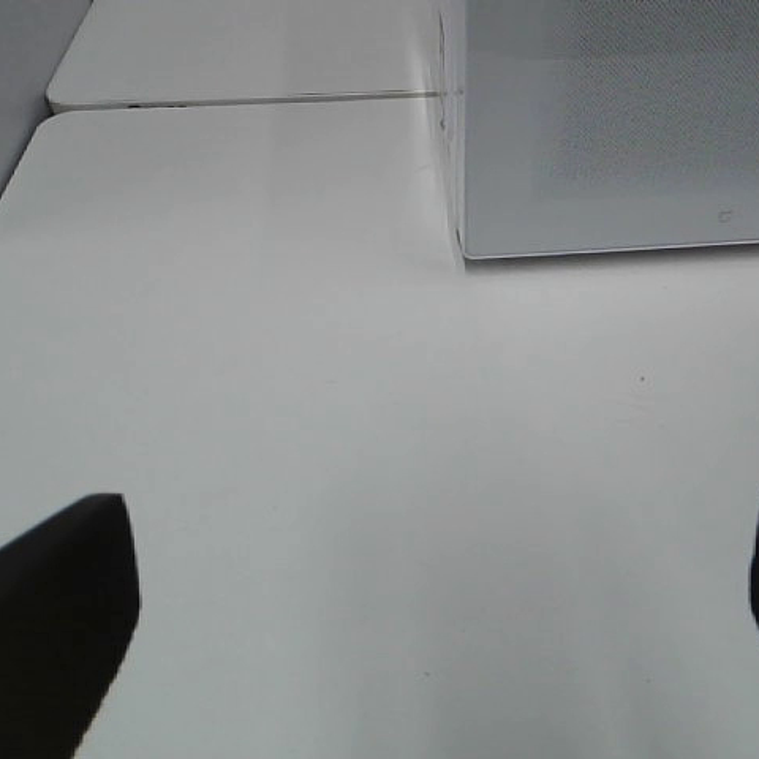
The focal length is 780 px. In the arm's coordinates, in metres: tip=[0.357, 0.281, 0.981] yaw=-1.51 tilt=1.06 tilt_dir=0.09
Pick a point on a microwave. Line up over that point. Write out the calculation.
Microwave: pixel (604, 125)
Going straight down, the gripper lands: below the picture
Gap right in the picture ≈ 0.087 m
Gap up in the picture ≈ 0.333 m
Picture right, in the arm's axes = (cos(yaw), sin(yaw)) = (cos(-1.51), sin(-1.51)) = (0.061, -0.998)
Picture up, in the arm's axes = (-sin(yaw), cos(yaw)) = (0.998, 0.061)
Move = gap right × picture right + gap up × picture up = 0.087 × (0.061, -0.998) + 0.333 × (0.998, 0.061) = (0.338, -0.067) m
Goal = tip + move = (0.357, 0.281) + (0.338, -0.067) = (0.695, 0.214) m
Length of the move = √(0.338² + (-0.067)²) = 0.345 m
Lined up already (within 0.02 m)? 0.345 ≥ 0.02, so no
